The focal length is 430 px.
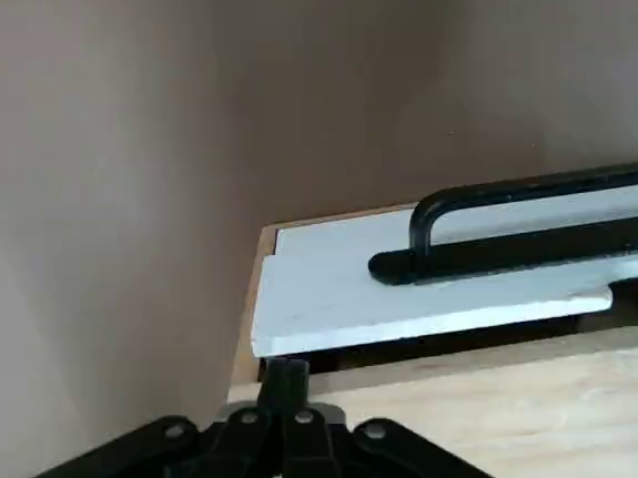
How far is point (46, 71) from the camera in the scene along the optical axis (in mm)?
297

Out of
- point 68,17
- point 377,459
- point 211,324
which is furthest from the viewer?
point 211,324

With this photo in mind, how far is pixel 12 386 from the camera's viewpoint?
1.287ft

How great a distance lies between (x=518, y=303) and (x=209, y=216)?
0.813ft

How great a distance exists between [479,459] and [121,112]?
31.0cm

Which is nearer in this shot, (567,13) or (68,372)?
(567,13)

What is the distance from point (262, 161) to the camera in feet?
1.08

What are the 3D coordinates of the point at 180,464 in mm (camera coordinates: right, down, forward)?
(-29, 48, 90)

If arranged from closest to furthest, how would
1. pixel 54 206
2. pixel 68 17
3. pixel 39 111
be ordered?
pixel 68 17, pixel 39 111, pixel 54 206

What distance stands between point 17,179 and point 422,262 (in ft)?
1.03

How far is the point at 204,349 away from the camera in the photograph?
38.9 centimetres

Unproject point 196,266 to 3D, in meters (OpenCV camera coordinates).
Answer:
(-0.102, 0.023, 0.359)

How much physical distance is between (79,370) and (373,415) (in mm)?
334

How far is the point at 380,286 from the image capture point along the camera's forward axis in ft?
0.62

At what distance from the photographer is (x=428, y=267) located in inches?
7.17

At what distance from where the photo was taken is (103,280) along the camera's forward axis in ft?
1.17

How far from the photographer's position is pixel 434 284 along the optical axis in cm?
18.1

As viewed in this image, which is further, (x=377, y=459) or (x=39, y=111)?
(x=39, y=111)

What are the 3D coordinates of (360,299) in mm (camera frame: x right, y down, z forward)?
(17, 26, 181)

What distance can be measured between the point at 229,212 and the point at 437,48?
19.7 centimetres

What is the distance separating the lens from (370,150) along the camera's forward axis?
33.1 cm

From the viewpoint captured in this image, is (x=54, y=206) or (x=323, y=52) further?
(x=54, y=206)

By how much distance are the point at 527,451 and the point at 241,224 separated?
24.7cm
